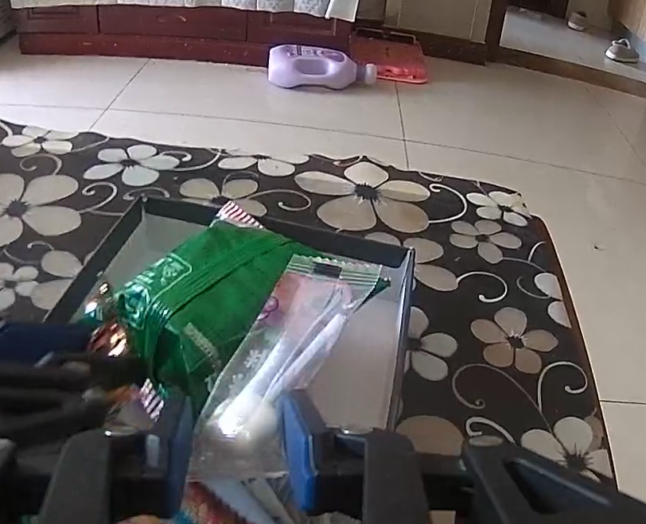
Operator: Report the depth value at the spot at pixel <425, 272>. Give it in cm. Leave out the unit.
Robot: 39.4
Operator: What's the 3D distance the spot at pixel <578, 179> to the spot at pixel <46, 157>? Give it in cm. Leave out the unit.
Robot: 143.3
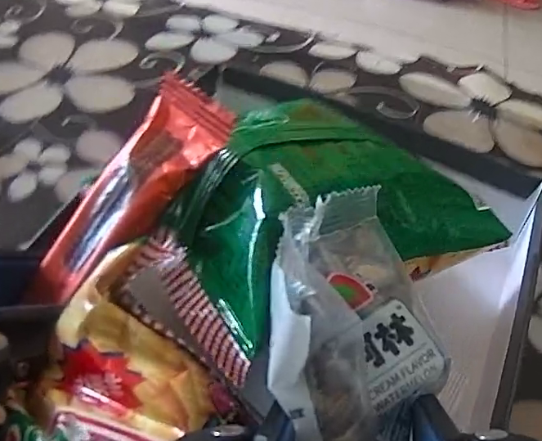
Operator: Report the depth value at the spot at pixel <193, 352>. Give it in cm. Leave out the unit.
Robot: 14.3
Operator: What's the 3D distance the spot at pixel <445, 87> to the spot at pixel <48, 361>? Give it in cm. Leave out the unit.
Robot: 32.0
